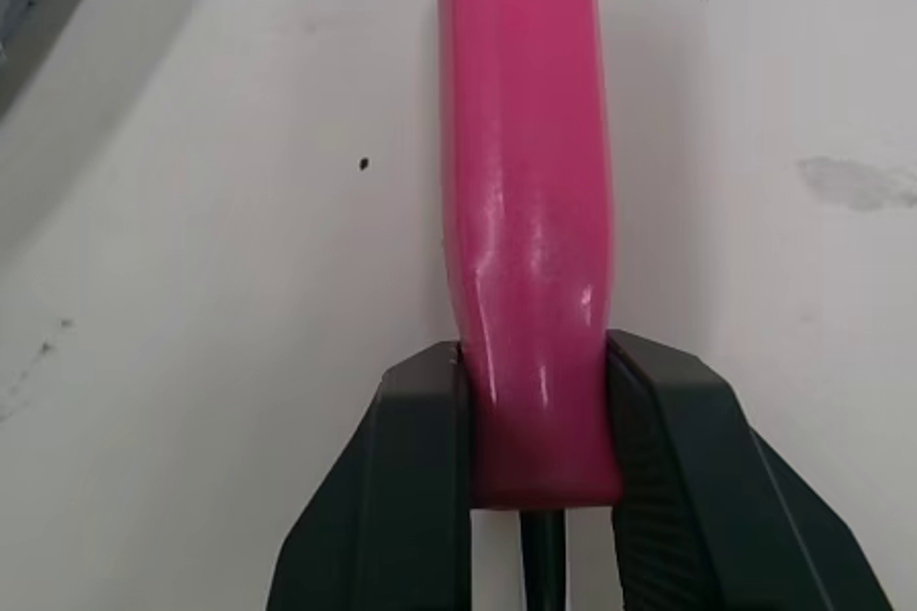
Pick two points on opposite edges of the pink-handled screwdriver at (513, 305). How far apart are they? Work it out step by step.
Real span ≈ 1.8 cm
Edge pixels: (453, 308), (604, 303)
Apparent span = √((604 − 453)² + (308 − 303)²) = 151 px
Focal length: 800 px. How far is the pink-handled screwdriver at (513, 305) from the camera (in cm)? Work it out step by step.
Distance from the camera = focal length × real span / apparent span = 800 × 1.8 / 151 = 9.5 cm
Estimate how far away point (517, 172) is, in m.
0.095
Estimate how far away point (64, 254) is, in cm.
12.1
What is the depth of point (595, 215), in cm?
9.5
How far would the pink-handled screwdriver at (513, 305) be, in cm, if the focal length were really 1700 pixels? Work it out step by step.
Distance from the camera = focal length × real span / apparent span = 1700 × 1.8 / 151 = 20.3 cm
